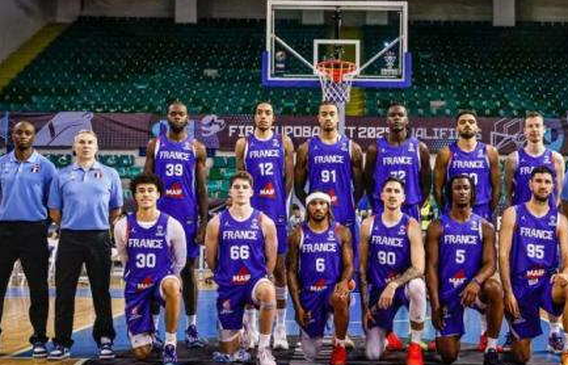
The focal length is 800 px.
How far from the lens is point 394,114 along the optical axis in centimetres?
695

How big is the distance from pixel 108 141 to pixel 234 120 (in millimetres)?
2935

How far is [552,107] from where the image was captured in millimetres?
21668

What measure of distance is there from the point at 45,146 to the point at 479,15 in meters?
17.9

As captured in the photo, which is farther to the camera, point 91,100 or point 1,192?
point 91,100

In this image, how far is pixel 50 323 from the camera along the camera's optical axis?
935 cm

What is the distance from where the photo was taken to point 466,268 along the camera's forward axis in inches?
247

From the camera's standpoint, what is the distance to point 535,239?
20.0 feet

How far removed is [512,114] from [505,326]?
13.4 metres

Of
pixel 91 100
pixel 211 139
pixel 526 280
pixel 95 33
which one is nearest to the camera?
pixel 526 280

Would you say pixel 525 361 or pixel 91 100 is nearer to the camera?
pixel 525 361

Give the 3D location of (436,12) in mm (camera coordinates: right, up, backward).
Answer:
(5861, 6557, -30202)

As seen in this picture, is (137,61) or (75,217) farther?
(137,61)

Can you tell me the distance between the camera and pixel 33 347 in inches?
267

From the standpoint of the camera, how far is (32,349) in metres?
7.03

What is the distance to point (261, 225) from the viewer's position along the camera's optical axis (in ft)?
20.8

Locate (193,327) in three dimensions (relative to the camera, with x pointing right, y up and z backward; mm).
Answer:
(-799, -1289, -7253)

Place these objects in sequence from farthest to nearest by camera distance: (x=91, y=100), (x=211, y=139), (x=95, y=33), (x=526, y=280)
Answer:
(x=95, y=33) > (x=91, y=100) > (x=211, y=139) > (x=526, y=280)

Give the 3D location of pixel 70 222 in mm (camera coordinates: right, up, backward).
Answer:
(-1739, -323, -6711)

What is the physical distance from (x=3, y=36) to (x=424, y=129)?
49.3 ft

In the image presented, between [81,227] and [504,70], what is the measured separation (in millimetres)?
20426

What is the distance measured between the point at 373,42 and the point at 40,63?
1065cm

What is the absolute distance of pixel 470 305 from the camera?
609 cm
